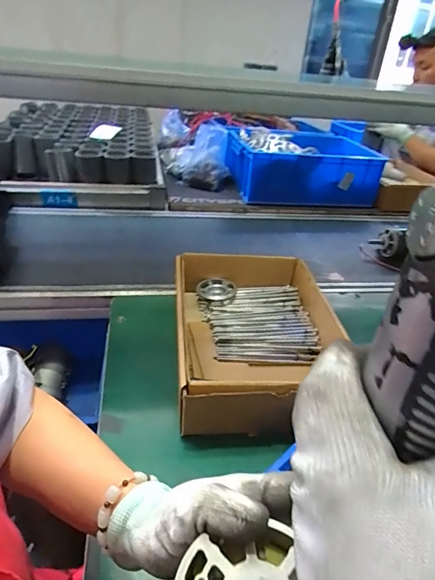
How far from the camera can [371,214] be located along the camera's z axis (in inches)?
52.81

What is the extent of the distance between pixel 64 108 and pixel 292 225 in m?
1.103

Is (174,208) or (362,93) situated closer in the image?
(362,93)

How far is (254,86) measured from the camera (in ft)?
2.312

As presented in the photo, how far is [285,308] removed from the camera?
770 mm

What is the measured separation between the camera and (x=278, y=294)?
812mm

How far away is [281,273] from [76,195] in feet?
2.314

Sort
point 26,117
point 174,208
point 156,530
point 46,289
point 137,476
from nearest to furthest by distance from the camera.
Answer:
point 156,530 → point 137,476 → point 46,289 → point 174,208 → point 26,117

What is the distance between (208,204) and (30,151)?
2.186 feet

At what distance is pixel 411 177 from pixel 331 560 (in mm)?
1675

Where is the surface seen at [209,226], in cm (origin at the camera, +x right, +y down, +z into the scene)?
(-2.4, -18.6, 117.3)

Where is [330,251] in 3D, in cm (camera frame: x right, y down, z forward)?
(32.2, -10.9, 114.3)

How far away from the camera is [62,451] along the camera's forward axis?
0.323 m

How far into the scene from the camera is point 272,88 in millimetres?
698

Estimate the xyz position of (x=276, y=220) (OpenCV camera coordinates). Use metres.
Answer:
(0.184, -0.214, 1.247)

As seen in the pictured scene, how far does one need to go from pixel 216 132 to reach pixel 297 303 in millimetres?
821

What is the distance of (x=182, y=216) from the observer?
3.957 feet

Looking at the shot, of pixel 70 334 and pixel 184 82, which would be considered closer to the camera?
pixel 184 82

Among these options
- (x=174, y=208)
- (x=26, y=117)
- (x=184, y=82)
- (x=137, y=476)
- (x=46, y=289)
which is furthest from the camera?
(x=26, y=117)

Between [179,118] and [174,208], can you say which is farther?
[179,118]

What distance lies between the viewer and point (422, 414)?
0.113m

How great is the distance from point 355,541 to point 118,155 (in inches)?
50.69

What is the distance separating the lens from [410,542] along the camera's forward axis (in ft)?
0.327
